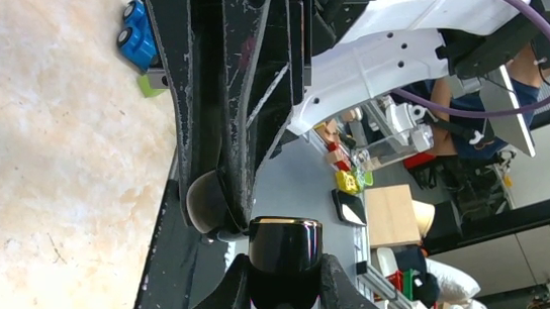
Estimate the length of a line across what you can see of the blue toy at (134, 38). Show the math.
True size ≈ 9.1 cm
Opposite edges: (126, 6), (143, 72)
Size in the image = √((143 - 126)² + (72 - 6)²) = 68 px
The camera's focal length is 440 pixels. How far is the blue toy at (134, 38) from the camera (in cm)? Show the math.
Distance from the camera = focal length × true size / size in the image = 440 × 9.1 / 68 = 58.9 cm
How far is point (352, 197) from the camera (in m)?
1.030
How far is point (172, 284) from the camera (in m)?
0.498
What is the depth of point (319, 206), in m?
0.890
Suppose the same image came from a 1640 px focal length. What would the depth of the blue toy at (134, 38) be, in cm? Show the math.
Distance from the camera = focal length × true size / size in the image = 1640 × 9.1 / 68 = 219.5 cm
